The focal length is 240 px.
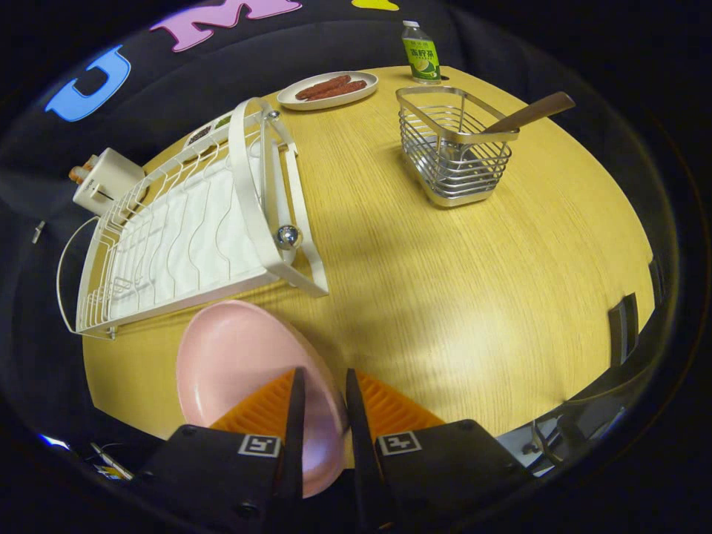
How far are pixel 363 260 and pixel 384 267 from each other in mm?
20

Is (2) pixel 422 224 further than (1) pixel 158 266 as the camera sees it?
No

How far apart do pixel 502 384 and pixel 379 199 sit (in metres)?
0.226

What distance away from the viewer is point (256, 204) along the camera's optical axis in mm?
118

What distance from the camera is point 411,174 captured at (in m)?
0.242

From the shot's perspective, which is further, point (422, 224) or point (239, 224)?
point (239, 224)

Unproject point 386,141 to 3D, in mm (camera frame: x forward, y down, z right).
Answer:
(270, -183, 44)

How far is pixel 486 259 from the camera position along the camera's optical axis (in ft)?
0.623

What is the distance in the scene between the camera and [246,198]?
0.118 meters

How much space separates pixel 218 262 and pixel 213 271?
0.038ft

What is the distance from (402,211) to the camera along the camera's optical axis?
8.91 inches

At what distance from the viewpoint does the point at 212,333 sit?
179 mm

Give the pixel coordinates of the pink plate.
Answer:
[239, 370]

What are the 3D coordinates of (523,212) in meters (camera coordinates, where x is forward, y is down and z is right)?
(0.198, -0.064, 0.173)

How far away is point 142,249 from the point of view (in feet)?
0.930

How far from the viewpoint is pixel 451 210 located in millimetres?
215

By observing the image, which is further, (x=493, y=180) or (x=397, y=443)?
(x=493, y=180)

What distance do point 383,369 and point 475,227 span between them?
0.162 metres
